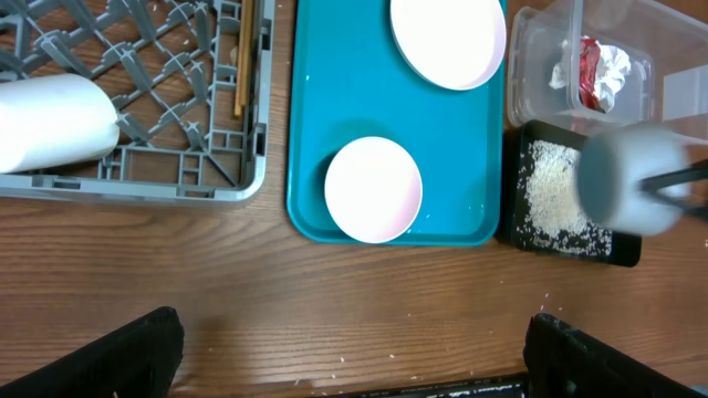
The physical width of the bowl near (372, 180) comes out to 12 cm.
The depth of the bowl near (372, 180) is 43 cm.
